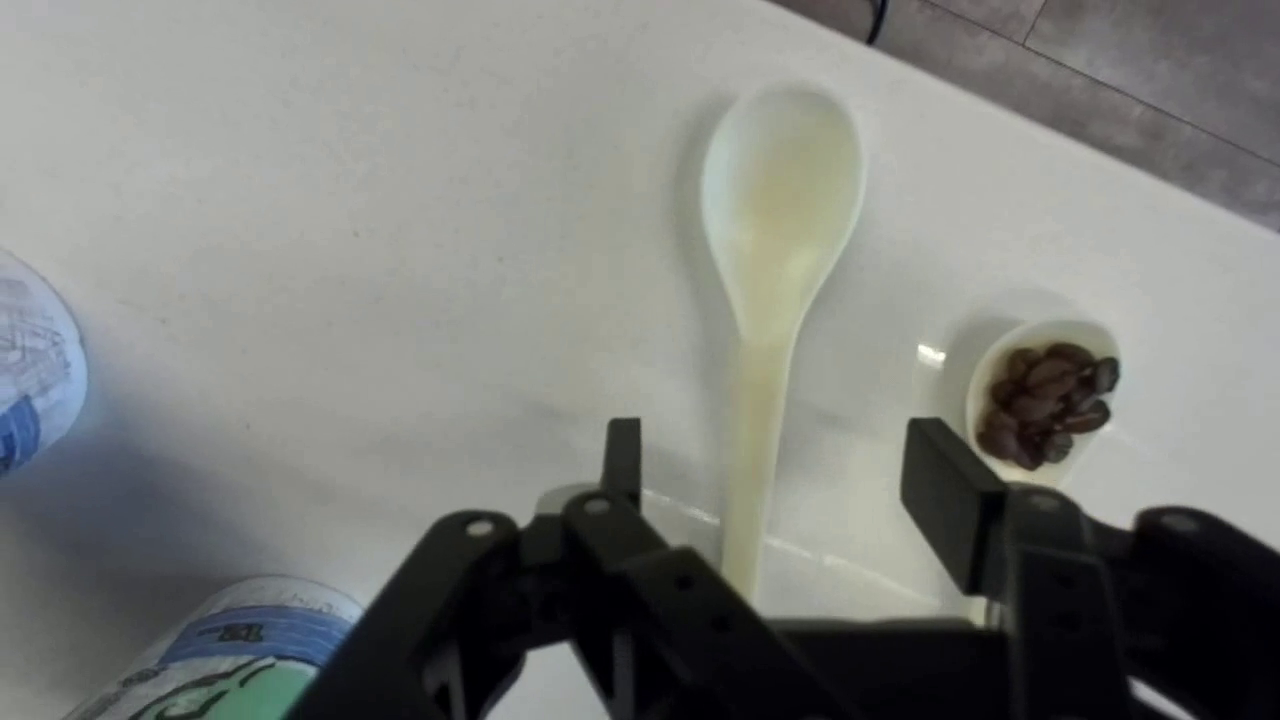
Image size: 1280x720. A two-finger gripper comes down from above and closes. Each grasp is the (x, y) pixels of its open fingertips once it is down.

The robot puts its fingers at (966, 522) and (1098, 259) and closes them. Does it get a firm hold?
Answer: No

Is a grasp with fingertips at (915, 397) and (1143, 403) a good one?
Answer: Yes

